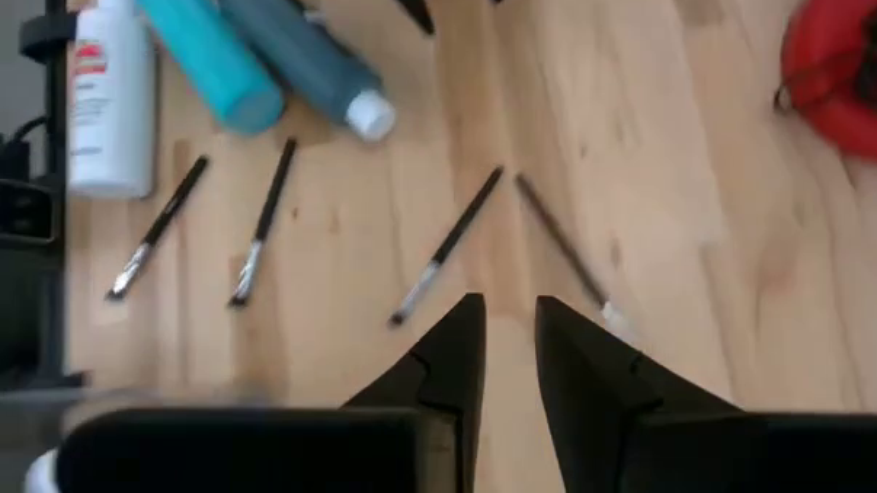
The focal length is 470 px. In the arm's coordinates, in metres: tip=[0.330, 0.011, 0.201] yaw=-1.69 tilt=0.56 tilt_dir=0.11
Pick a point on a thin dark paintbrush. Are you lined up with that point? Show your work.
Thin dark paintbrush: at (140, 258)
Going straight down, the gripper lands at: (527, 319)
Offset right in the image ≈ -0.296 m
Offset up in the image ≈ 0.047 m
Image right, in the arm's axes = (cos(yaw), sin(yaw)) = (cos(-1.69), sin(-1.69)) = (-0.119, -0.993)
Image up, in the arm's axes = (-sin(yaw), cos(yaw)) = (0.993, -0.119)
Move = offset right × image right + offset up × image up = -0.296 × (-0.119, -0.993) + 0.047 × (0.993, -0.119) = (0.082, 0.288) m
Target = tip + move = (0.330, 0.011) + (0.082, 0.288) = (0.412, 0.299) m
Length of the move = √(0.082² + 0.288²) = 0.299 m
Lined up (within 0.02 m)? 0.299 ≥ 0.02, so no
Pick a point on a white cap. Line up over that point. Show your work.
White cap: at (370, 114)
Going straight down, the gripper lands at: (527, 319)
Offset right in the image ≈ -0.101 m
Offset up in the image ≈ 0.136 m
Image right, in the arm's axes = (cos(yaw), sin(yaw)) = (cos(-1.69), sin(-1.69)) = (-0.119, -0.993)
Image up, in the arm's axes = (-sin(yaw), cos(yaw)) = (0.993, -0.119)
Move = offset right × image right + offset up × image up = -0.101 × (-0.119, -0.993) + 0.136 × (0.993, -0.119) = (0.147, 0.084) m
Target = tip + move = (0.330, 0.011) + (0.147, 0.084) = (0.477, 0.095) m
Length of the move = √(0.147² + 0.084²) = 0.169 m
Lined up already (within 0.02 m)? 0.169 ≥ 0.02, so no
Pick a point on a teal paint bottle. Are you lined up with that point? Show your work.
Teal paint bottle: at (227, 76)
Going straight down, the gripper lands at: (527, 319)
Offset right in the image ≈ -0.201 m
Offset up in the image ≈ 0.166 m
Image right, in the arm's axes = (cos(yaw), sin(yaw)) = (cos(-1.69), sin(-1.69)) = (-0.119, -0.993)
Image up, in the arm's axes = (-sin(yaw), cos(yaw)) = (0.993, -0.119)
Move = offset right × image right + offset up × image up = -0.201 × (-0.119, -0.993) + 0.166 × (0.993, -0.119) = (0.189, 0.180) m
Target = tip + move = (0.330, 0.011) + (0.189, 0.180) = (0.519, 0.191) m
Length of the move = √(0.189² + 0.180²) = 0.261 m
Lined up (within 0.02 m)? 0.261 ≥ 0.02, so no
